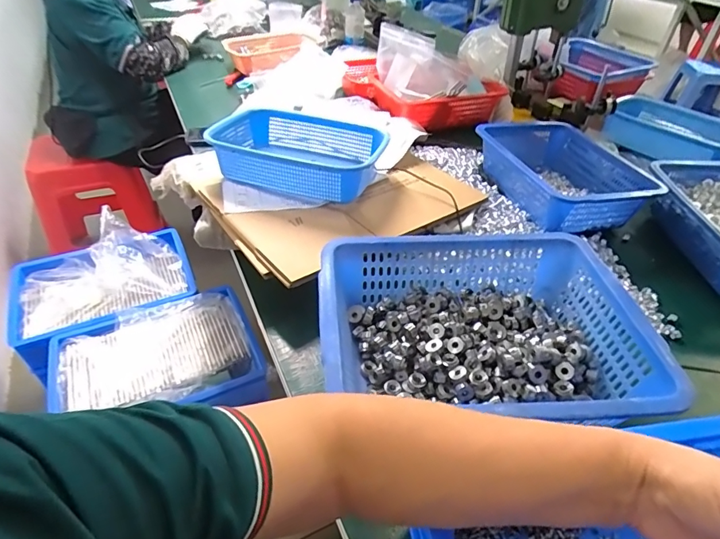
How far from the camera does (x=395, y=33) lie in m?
1.050

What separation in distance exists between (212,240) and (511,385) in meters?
0.512

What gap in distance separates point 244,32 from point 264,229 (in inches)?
45.97

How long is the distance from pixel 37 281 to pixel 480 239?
119.2 cm

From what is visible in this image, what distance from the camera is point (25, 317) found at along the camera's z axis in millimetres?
1107

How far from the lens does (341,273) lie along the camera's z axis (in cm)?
61.3

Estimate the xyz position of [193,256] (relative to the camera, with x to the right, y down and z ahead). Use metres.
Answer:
(-0.583, -0.045, 1.572)

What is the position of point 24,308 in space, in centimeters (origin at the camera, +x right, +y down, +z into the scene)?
(-84.3, 9.7, 112.8)

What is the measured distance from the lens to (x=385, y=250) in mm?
605

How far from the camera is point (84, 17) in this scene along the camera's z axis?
1.736 m

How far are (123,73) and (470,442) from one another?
1.654 metres

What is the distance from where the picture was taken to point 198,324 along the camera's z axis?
105.6 cm

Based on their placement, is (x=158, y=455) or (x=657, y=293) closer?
(x=158, y=455)

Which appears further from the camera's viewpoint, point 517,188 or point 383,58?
point 383,58

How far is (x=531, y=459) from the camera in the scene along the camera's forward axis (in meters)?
0.298

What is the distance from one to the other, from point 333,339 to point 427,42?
2.585 feet

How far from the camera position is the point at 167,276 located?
3.894ft

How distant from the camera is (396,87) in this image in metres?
1.098

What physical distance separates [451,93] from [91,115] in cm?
122.6

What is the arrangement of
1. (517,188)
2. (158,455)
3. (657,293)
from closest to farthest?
(158,455) → (657,293) → (517,188)

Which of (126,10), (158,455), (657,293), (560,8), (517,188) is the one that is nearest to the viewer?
(158,455)

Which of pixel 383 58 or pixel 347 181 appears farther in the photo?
pixel 383 58

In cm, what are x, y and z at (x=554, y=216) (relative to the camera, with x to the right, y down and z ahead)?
(32.5, -8.9, 75.2)
